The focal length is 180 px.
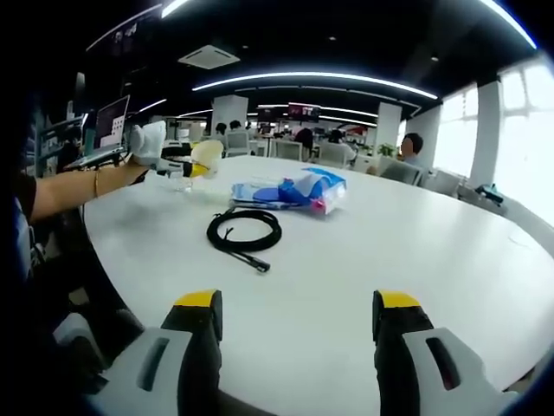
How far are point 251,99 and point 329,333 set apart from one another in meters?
5.988

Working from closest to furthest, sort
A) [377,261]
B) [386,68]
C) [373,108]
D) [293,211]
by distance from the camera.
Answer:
1. [377,261]
2. [293,211]
3. [386,68]
4. [373,108]

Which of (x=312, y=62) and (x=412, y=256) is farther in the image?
(x=312, y=62)

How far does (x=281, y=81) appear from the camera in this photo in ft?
12.884

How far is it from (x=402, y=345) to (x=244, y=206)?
395 millimetres

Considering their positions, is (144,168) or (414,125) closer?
(144,168)

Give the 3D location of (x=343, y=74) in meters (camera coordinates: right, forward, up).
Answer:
(1.219, 3.150, 3.065)

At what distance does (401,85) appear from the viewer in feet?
9.347

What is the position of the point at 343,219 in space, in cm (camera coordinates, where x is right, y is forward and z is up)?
(12.0, 39.3, -2.1)

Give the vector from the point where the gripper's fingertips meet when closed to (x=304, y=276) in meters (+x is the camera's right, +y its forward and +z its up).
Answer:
(0.008, 0.091, -0.029)

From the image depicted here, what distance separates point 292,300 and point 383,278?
0.134 meters

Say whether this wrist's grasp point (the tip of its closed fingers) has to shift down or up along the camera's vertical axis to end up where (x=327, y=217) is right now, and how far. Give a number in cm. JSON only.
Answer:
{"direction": "up", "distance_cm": 3.9}

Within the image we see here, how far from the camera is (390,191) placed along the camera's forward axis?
0.731 m

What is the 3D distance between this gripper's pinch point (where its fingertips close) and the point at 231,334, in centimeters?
8.7

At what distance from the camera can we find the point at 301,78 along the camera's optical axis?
3.752 m

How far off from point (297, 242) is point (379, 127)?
17.707 ft

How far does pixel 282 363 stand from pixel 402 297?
10.8 centimetres

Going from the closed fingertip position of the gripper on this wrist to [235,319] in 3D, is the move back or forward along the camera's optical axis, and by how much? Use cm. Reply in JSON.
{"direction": "forward", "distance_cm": 2.2}

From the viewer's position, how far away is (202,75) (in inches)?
127.26

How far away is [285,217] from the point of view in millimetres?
380

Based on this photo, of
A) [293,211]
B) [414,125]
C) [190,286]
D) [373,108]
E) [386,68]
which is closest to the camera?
[190,286]

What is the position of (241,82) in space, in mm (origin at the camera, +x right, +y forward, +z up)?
(-1300, 3973, 3498)

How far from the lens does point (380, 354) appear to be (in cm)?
6.0

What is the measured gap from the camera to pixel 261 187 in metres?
0.500

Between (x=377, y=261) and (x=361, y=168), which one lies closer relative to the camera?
(x=377, y=261)

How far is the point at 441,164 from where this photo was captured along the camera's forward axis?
2.619 m

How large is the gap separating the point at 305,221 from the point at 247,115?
18.399 ft
